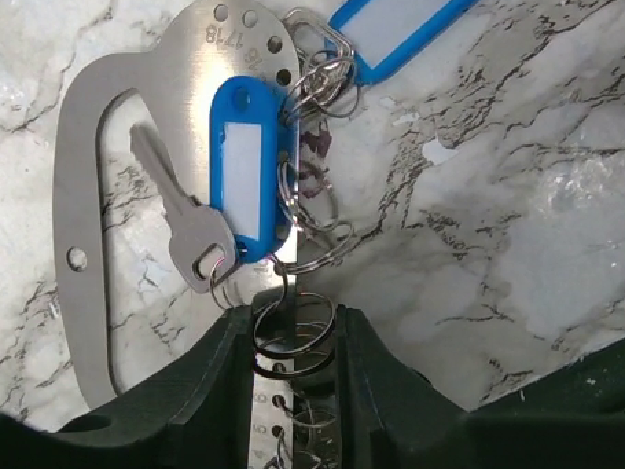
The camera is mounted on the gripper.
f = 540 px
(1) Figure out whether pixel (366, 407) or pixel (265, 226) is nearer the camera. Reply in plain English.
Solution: The nearer one is pixel (366, 407).
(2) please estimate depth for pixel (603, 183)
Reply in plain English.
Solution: Maybe 0.143 metres.
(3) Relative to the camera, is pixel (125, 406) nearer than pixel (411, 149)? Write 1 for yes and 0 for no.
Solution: 1
